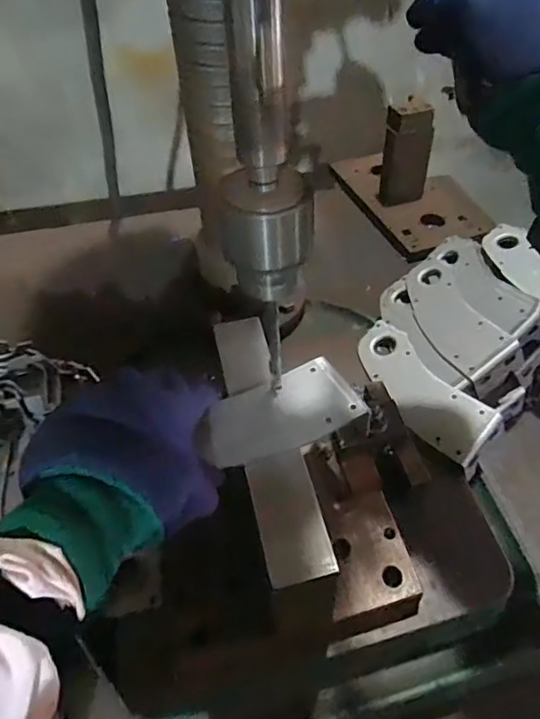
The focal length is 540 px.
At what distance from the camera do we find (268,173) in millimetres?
267

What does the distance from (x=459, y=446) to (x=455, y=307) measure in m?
0.165

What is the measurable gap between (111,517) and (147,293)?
0.521m

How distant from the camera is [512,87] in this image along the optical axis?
25.2 centimetres

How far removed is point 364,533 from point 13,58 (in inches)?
46.33

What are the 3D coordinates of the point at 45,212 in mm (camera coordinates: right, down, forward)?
(-540, -359, 1327)

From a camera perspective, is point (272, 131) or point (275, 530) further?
point (275, 530)

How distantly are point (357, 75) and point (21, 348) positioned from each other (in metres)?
0.920

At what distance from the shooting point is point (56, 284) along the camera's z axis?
772mm

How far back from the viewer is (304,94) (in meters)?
1.180

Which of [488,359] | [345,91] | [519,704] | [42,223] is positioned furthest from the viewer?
[42,223]

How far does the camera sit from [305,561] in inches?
12.72

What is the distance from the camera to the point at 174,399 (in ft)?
1.179

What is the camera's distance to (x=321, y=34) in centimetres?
107.9

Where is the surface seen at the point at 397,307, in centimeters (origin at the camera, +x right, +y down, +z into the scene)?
(14.7, -6.0, 61.0)

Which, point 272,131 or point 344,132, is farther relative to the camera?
point 344,132

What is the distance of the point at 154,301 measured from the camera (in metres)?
0.780

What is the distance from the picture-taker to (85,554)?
28.4 cm

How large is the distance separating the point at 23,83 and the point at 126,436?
111.8 cm

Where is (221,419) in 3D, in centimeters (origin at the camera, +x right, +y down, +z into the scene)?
(-3.3, 4.2, 38.9)

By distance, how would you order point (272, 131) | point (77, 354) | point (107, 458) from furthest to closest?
point (77, 354) → point (107, 458) → point (272, 131)

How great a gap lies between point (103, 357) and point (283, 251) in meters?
0.545
